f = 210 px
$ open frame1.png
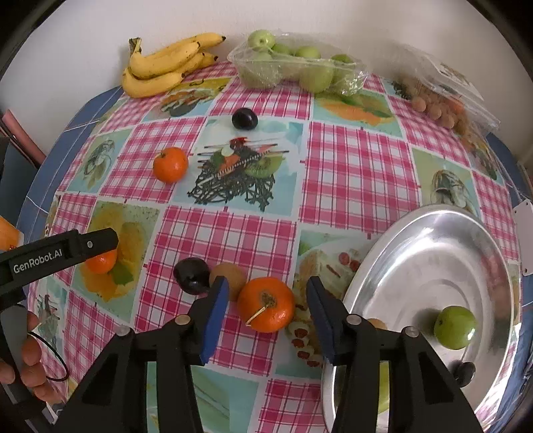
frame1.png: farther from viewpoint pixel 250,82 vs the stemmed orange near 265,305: pixel 250,82
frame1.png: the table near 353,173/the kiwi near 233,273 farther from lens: the table
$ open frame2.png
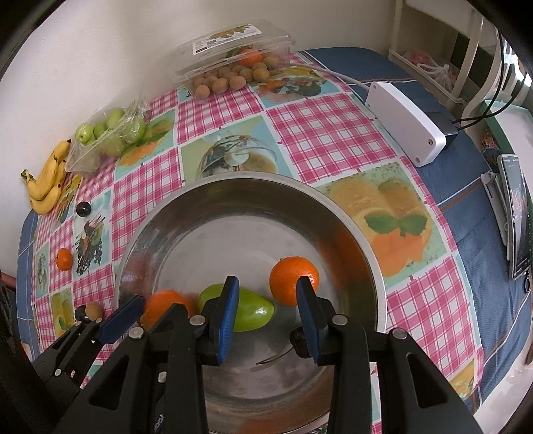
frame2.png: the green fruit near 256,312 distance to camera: 13.8cm
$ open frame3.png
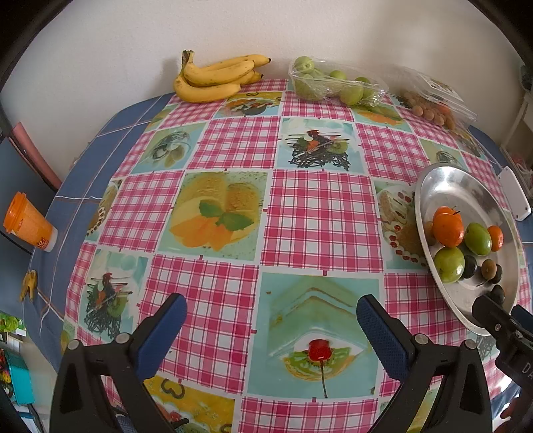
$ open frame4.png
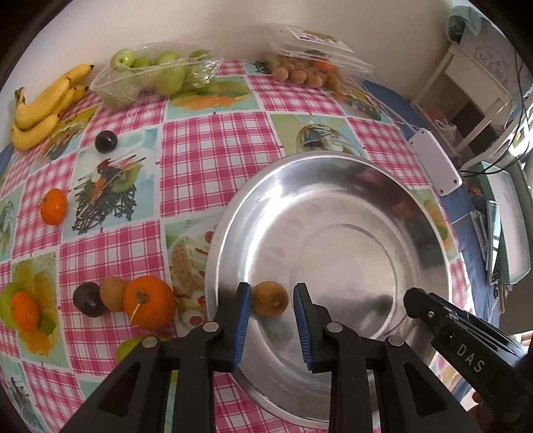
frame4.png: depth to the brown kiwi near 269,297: 12.8cm
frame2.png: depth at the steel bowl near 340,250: 15.4cm
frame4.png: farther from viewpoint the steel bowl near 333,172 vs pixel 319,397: the steel bowl near 333,172
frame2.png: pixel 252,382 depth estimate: 14.2cm
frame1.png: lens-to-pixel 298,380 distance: 12.0cm
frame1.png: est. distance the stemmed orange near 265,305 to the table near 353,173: 14.3cm
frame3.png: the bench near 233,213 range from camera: 22.3cm
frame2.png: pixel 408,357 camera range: 5.0cm
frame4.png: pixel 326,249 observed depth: 17.3cm
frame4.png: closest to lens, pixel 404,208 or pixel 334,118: pixel 404,208
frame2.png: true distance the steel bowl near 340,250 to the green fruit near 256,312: 8.0cm
